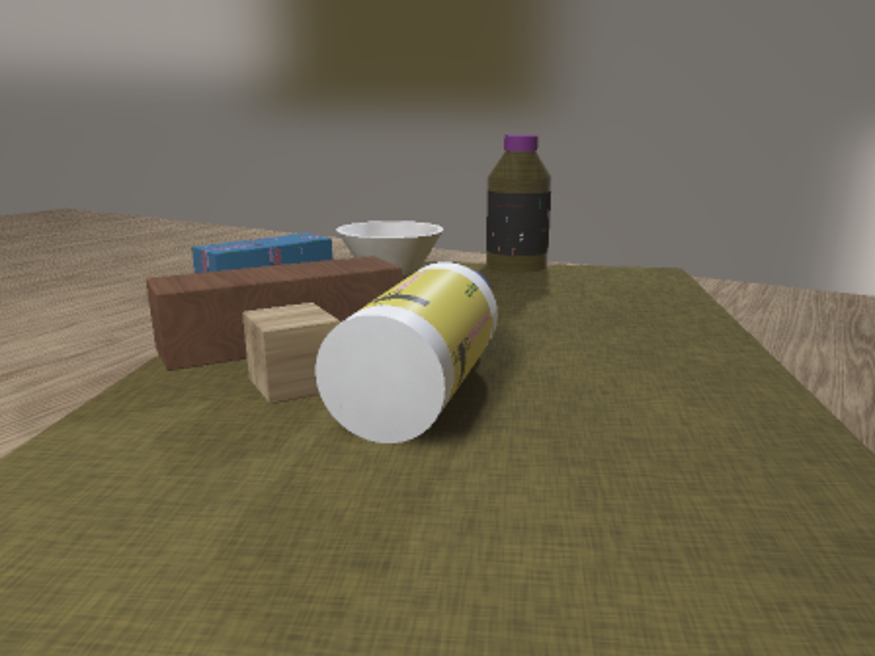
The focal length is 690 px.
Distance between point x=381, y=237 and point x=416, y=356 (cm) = 31.6 centimeters
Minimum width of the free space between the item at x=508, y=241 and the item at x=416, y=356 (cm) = 19.9 centimeters
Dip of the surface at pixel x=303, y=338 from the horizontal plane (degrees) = 90 degrees
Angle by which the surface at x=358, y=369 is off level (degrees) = 90 degrees
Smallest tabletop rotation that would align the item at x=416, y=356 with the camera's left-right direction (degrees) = 74 degrees
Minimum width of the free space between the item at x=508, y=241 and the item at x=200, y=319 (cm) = 18.4 centimeters
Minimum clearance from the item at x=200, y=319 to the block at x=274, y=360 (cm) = 3.4 centimeters
